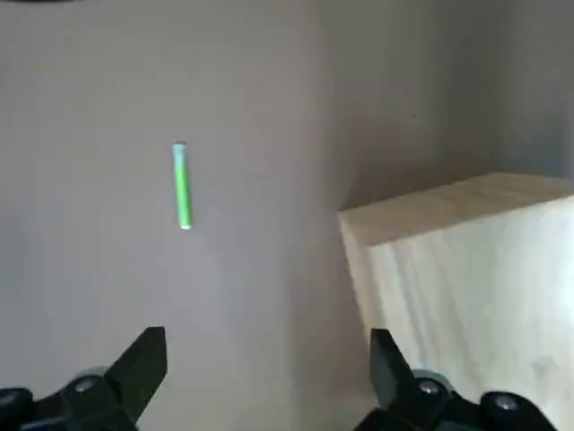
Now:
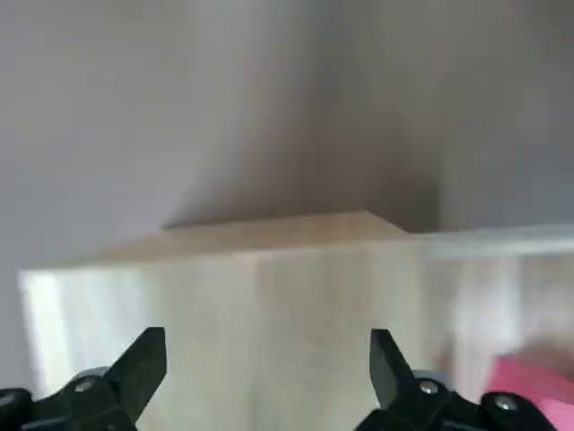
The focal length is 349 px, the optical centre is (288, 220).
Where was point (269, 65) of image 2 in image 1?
[408, 71]
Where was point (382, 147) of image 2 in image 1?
[496, 124]
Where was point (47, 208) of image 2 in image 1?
[240, 205]
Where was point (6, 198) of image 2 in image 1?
[206, 202]
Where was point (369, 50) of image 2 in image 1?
[483, 51]
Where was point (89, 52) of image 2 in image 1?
[263, 76]
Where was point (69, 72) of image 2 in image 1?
[248, 94]
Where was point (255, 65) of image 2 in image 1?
[397, 72]
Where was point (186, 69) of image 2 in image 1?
[343, 81]
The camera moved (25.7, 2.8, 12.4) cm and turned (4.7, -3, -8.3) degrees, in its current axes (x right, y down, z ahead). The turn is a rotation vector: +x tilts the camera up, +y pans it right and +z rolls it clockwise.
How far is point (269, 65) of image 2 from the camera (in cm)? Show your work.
Match in image 1: (408, 71)
Lens distortion: small
Without the rotation = (408, 71) rotated by (-4.7, 3, 8.3) degrees = (443, 121)
Disparity in x = 443 − 269 = 174 px
Pixels from centre = 443 − 288 = 155 px
Depth = (focal length × move right − pixels from centre × move ahead) / disparity = (349 × 25.7 − 155 × 12.4) / 174 = (8969.3 − 1922) / 174 = 7047.3 / 174 = 40.5 cm
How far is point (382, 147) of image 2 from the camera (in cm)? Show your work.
Match in image 1: (496, 124)
Lens distortion: small
Without the rotation = (496, 124) rotated by (-4.7, 3, 8.3) degrees = (528, 184)
Disparity in x = 528 − 382 = 146 px
Pixels from centre = 528 − 288 = 240 px
Depth = (focal length × move right − pixels from centre × move ahead) / disparity = (349 × 25.7 − 240 × 12.4) / 146 = (8969.3 − 2976) / 146 = 5993.3 / 146 = 41.1 cm
